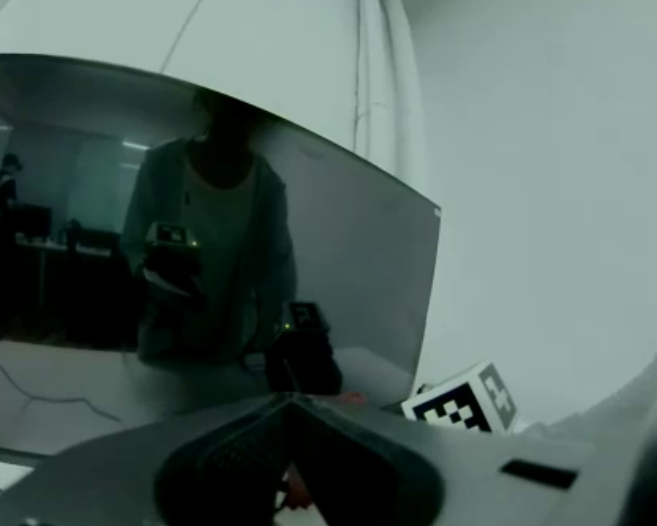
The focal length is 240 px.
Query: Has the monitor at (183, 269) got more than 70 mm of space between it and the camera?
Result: Yes
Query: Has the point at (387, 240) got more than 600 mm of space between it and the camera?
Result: No
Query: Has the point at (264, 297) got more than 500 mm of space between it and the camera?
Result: No
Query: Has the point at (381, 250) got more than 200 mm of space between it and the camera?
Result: Yes
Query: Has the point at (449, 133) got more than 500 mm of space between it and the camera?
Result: Yes
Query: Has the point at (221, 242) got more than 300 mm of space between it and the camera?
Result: No
